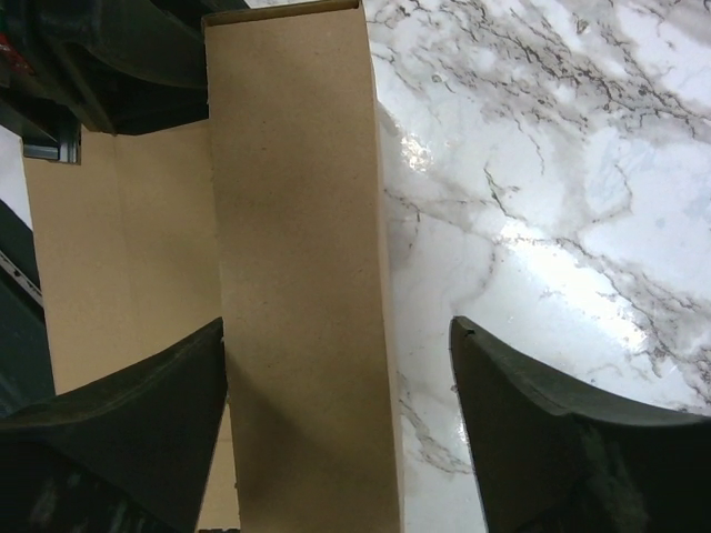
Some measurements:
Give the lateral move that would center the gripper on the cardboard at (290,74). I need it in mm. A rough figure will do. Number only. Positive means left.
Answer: +14
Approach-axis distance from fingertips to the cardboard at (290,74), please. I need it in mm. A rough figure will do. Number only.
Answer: 49
